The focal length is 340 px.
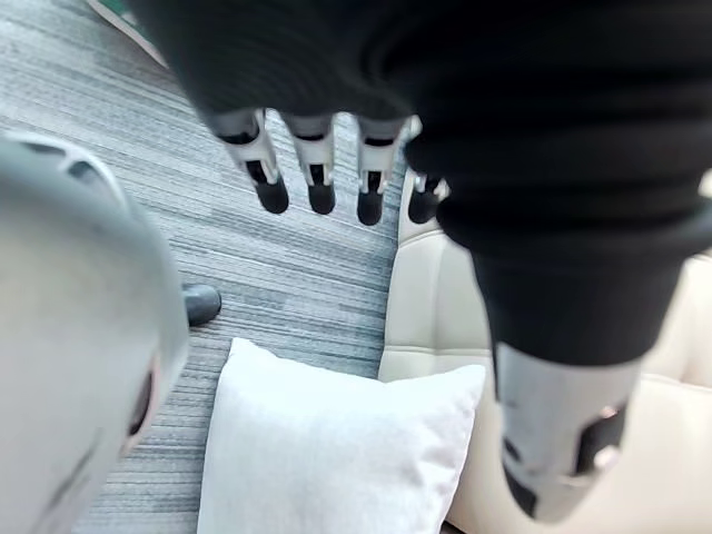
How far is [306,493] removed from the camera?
32.7 centimetres

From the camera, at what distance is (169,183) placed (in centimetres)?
52.8

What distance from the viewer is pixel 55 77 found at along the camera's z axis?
0.480 metres

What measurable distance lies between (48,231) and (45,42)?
1.933ft

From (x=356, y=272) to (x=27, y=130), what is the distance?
52.8 cm

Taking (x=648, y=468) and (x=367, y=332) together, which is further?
(x=367, y=332)

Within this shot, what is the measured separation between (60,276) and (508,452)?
0.549ft

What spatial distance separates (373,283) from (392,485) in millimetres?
402

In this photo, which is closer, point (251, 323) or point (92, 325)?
point (92, 325)

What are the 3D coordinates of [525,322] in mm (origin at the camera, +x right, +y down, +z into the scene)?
(30, 8, 61)

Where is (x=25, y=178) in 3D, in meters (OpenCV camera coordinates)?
(-0.130, -0.038, 0.127)

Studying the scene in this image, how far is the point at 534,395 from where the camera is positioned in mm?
65

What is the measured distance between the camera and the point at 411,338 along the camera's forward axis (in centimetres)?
50.5

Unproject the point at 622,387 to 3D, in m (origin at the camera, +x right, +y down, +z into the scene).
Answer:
(0.047, 0.020, 0.061)

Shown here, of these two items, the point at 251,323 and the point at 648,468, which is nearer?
the point at 648,468

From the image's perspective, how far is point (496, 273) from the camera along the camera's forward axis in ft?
0.202

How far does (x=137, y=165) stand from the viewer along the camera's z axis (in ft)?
1.679

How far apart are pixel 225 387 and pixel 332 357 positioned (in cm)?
19.1

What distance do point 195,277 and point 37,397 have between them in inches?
17.18

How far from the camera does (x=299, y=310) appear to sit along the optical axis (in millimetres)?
593

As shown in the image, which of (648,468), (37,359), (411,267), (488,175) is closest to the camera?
(488,175)

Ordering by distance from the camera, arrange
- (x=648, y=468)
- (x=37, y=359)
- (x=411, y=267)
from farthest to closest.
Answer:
(x=411, y=267) → (x=648, y=468) → (x=37, y=359)

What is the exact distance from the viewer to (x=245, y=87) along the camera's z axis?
0.072 metres
